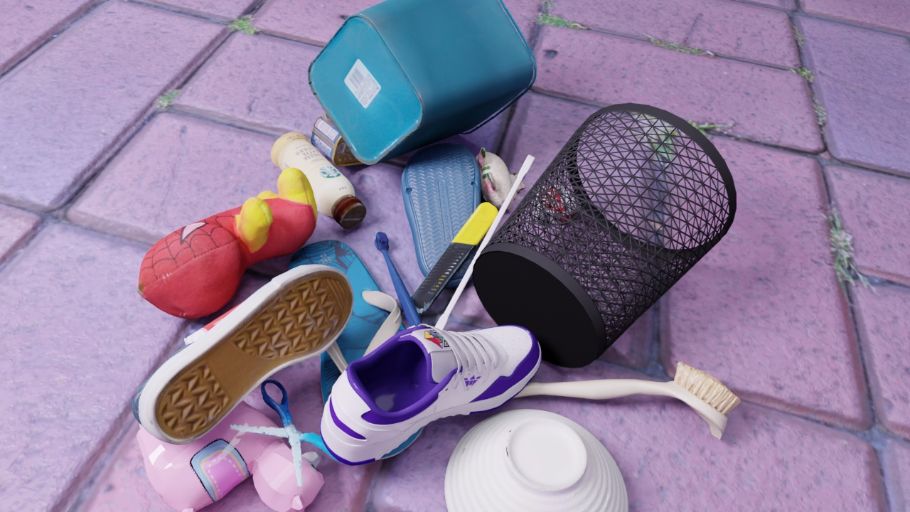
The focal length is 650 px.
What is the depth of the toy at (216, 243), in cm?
73.3
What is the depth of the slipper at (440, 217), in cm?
84.2
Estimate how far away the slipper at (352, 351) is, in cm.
71.4
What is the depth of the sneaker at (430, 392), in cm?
61.8
